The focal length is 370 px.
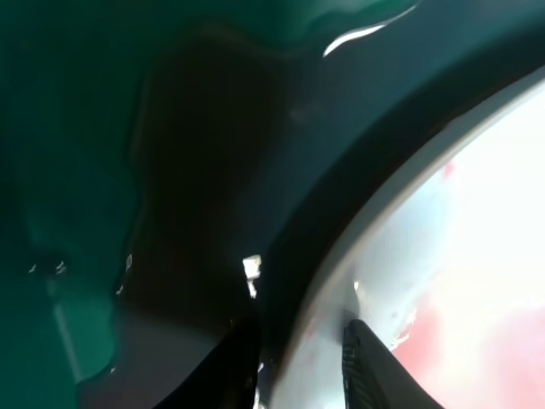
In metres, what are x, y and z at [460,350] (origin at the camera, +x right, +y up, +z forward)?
(0.059, -0.046, 0.111)

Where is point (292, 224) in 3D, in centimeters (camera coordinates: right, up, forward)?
(0.5, -0.5, 8.6)

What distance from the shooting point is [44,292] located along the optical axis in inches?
3.42

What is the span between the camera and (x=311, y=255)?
0.091 meters

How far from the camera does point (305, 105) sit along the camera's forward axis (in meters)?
0.075

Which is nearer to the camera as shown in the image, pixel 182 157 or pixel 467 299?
pixel 182 157

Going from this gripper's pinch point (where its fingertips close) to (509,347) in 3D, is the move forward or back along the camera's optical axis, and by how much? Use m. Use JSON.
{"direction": "forward", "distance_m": 0.020}

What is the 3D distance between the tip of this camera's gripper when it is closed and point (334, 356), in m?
0.015

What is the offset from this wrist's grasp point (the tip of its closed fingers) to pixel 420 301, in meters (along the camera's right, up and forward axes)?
(0.035, 0.007, 0.005)

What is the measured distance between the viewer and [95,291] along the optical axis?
0.089m

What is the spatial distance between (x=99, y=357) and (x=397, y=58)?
4.02 inches

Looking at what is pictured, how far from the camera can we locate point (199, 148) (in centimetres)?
7.6

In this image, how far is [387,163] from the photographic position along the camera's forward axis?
84mm

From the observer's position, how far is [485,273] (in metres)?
0.101

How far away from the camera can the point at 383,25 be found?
0.070 meters

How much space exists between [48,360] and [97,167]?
0.171ft

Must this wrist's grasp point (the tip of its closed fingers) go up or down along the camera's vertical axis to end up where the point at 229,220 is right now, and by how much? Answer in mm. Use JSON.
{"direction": "up", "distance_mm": 30}

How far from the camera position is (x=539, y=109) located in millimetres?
83

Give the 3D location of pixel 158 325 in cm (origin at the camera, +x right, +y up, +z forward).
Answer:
(-2.9, -3.1, 9.5)

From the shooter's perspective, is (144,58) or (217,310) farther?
(217,310)

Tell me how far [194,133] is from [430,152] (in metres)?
0.053

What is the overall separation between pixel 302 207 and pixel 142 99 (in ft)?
0.131

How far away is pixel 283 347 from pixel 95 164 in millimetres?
64

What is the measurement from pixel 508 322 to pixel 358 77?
9.2cm

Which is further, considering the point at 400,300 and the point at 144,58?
the point at 400,300
